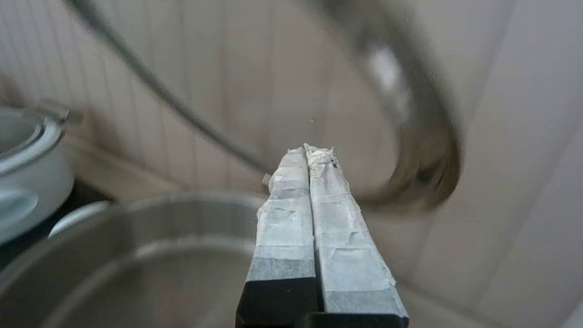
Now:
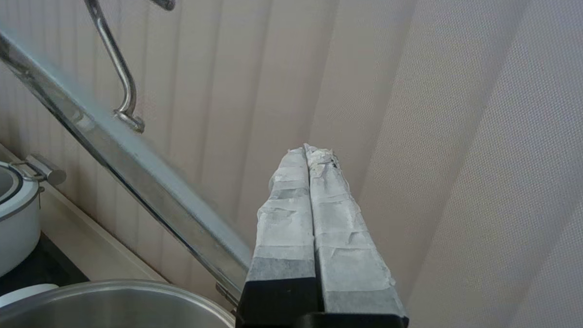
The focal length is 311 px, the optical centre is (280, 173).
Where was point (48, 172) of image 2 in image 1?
[65, 114]
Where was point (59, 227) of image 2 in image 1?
[88, 168]
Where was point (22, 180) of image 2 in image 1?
[44, 124]
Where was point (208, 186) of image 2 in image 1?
[236, 90]
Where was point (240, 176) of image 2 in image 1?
[271, 70]
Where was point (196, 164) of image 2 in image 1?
[220, 69]
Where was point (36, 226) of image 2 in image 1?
[68, 165]
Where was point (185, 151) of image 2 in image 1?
[206, 58]
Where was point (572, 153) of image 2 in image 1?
out of view
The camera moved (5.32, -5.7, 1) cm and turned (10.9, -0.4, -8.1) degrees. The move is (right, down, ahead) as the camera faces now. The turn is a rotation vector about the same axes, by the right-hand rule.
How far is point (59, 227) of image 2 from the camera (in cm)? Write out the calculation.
Same point in image 1: (88, 168)
Lens distortion: small
Corrected for the turn = (88, 168) rotated by (-10.9, 0.4, 8.1) degrees = (88, 200)
Disparity in x = 88 - 59 = 29 px
Pixels from centre = 88 - 280 = -192 px
Depth = (focal length · move right - pixels from centre · move ahead) / disparity = (311 · 5.32 - (-192) · 1) / 29 = (1654.52 - (-192)) / 29 = 1846.52 / 29 = 63.7 cm
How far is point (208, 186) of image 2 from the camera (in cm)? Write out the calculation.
Same point in image 1: (236, 90)
Lens distortion: small
Corrected for the turn = (236, 90) rotated by (-10.9, 0.4, 8.1) degrees = (247, 146)
Disparity in y = 146 - 186 = -40 px
Pixels from centre = 146 - 173 = -27 px
Depth = (focal length · move down - pixels from centre · move ahead) / disparity = (311 · (-5.7) - (-27) · 1) / (-40) = (-1772.7 - (-27)) / (-40) = -1745.7 / (-40) = 43.6 cm
